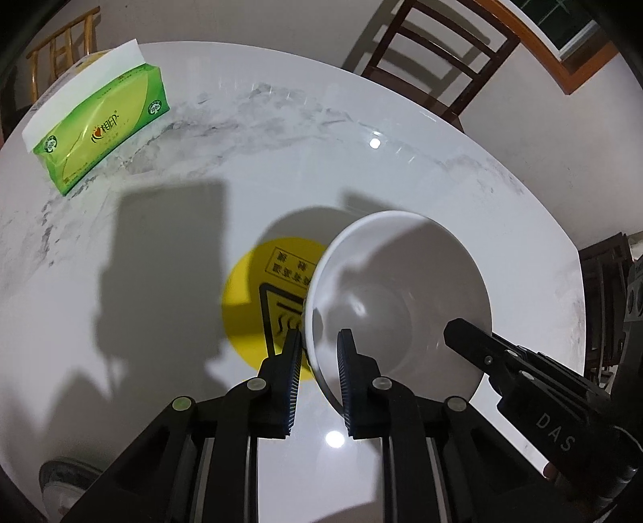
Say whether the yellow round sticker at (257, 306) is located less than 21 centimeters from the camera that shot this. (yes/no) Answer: yes
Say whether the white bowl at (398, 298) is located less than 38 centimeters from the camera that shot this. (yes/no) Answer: yes
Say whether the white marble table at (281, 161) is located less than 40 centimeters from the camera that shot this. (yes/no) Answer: yes
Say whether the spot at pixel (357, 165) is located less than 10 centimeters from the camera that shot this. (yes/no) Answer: no
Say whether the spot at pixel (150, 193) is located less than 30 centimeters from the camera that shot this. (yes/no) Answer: yes
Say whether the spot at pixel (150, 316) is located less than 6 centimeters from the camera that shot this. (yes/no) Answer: no
